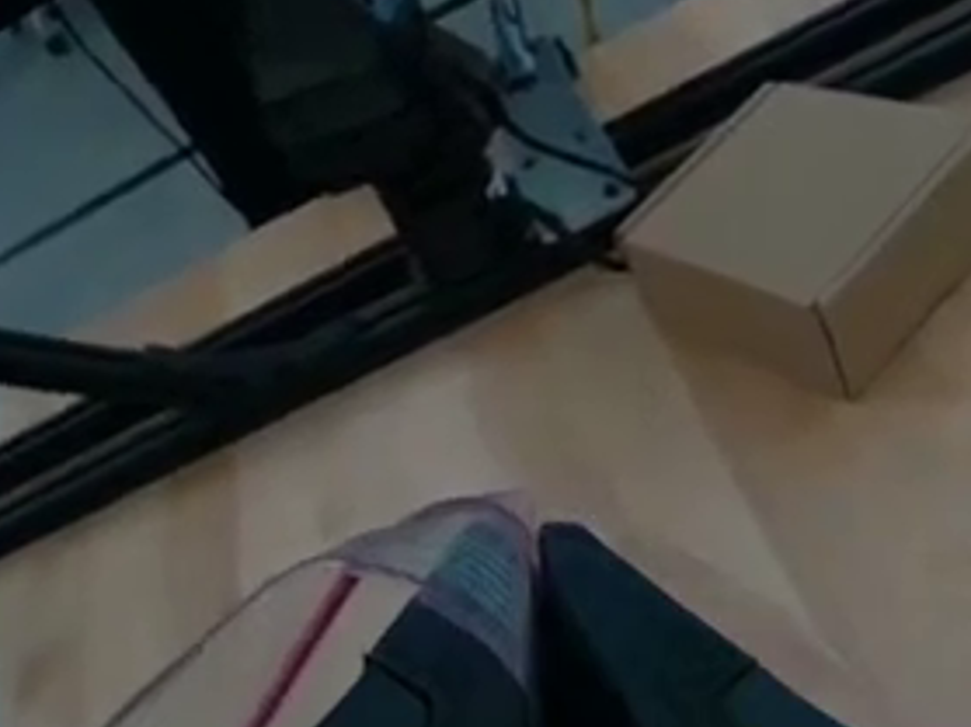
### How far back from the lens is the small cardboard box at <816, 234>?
417 mm.

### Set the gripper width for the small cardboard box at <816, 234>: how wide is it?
121 mm.

